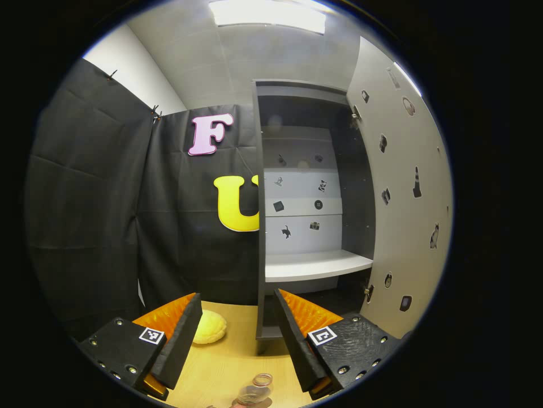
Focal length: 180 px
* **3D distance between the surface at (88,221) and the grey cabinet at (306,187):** 42 inches
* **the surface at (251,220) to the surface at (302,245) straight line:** 12 inches
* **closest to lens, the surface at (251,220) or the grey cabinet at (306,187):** The grey cabinet at (306,187)
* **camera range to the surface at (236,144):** 40 inches
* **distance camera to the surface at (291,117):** 25 inches
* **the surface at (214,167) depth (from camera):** 38 inches
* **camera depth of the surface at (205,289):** 32 inches
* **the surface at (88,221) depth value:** 21 inches
